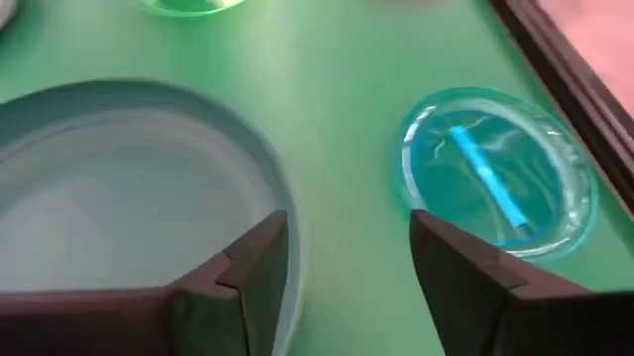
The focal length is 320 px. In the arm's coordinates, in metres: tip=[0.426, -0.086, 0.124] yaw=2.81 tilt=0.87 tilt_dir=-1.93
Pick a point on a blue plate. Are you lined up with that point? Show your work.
Blue plate: pixel (495, 168)
Where the gripper would land if lowered straight down: (325, 294)
Offset right in the picture ≈ 0.136 m
Offset up in the picture ≈ 0.096 m
Picture right, in the arm's axes = (cos(yaw), sin(yaw)) = (cos(2.81), sin(2.81)) = (-0.946, 0.326)
Picture up, in the arm's axes = (-sin(yaw), cos(yaw)) = (-0.326, -0.946)
Move = offset right × picture right + offset up × picture up = 0.136 × (-0.946, 0.326) + 0.096 × (-0.326, -0.946) = (-0.160, -0.046) m
Target = tip + move = (0.426, -0.086) + (-0.160, -0.046) = (0.266, -0.132) m
Length of the move = √((-0.160)² + (-0.046)²) = 0.166 m
Lined up (within 0.02 m)? 0.166 ≥ 0.02, so no
